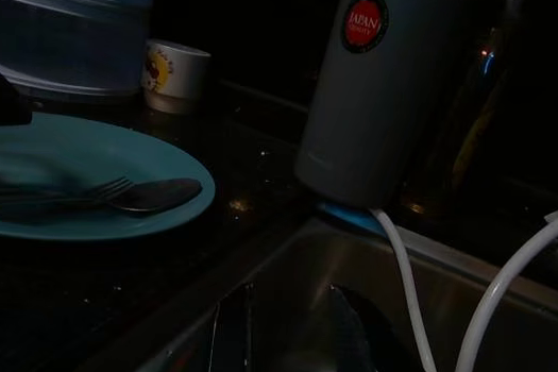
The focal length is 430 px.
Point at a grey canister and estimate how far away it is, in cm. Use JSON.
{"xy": [398, 36], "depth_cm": 36.5}
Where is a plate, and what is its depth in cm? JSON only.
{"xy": [62, 151], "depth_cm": 34.1}
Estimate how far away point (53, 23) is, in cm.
46.3
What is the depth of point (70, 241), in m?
0.21
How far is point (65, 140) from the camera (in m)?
0.36
